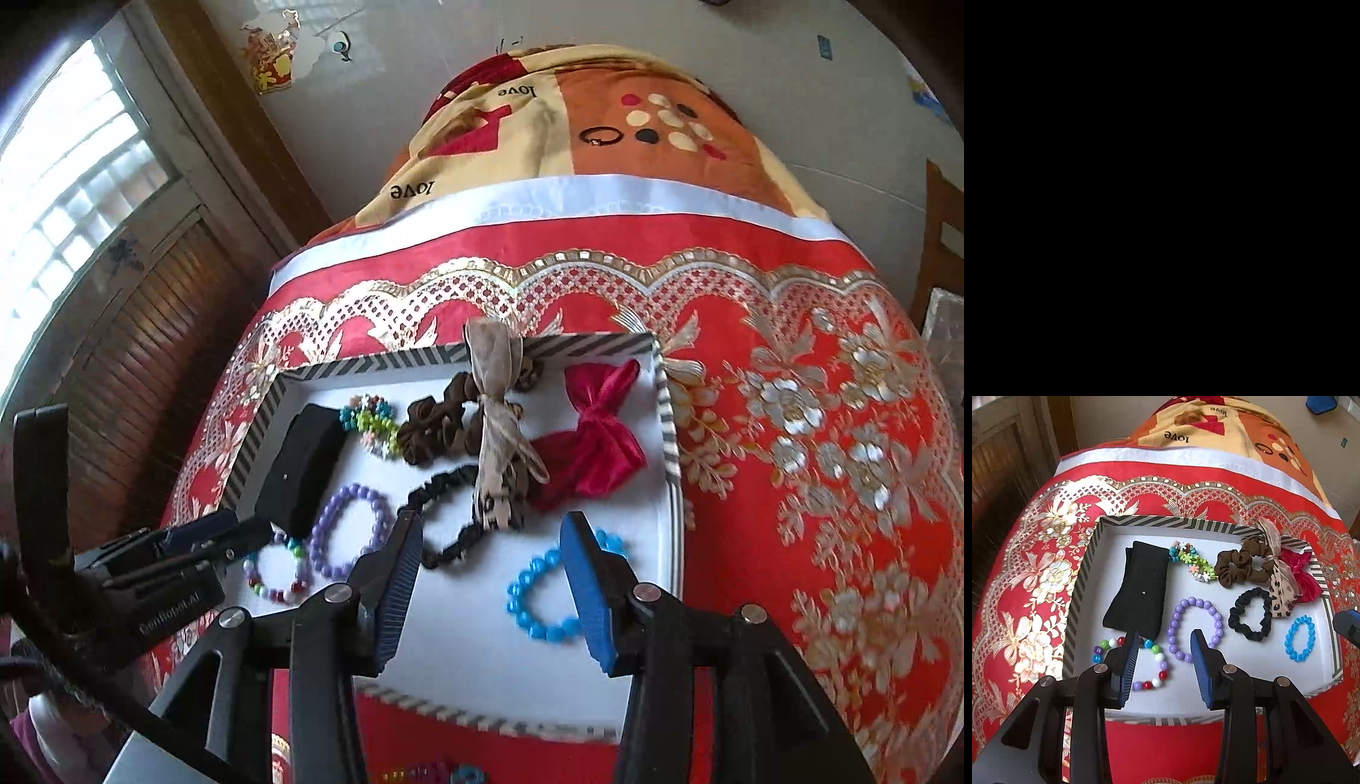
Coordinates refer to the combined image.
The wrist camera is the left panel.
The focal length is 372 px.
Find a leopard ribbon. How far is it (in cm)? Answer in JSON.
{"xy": [498, 434], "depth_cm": 20.2}
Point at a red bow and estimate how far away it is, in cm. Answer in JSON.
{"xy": [597, 447], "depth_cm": 20.1}
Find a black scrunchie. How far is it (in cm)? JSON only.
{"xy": [448, 531], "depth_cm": 22.6}
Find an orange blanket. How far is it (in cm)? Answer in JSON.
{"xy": [603, 139], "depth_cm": 30.0}
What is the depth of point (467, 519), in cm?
22.6
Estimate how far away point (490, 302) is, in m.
0.30
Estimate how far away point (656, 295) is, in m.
0.26
